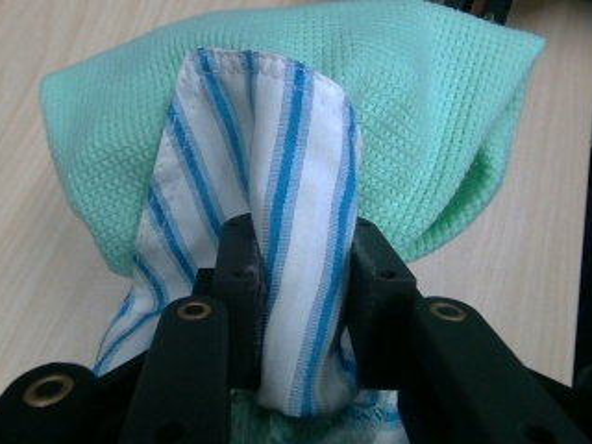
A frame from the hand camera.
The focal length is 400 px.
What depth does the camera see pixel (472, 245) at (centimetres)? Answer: around 24.6 cm
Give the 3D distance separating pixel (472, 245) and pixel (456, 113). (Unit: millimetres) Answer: around 159 mm
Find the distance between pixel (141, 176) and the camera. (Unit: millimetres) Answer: around 96 mm
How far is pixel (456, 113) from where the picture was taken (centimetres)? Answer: around 10.6 cm
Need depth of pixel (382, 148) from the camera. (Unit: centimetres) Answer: around 9.9 cm
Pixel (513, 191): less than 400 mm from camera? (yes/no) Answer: yes
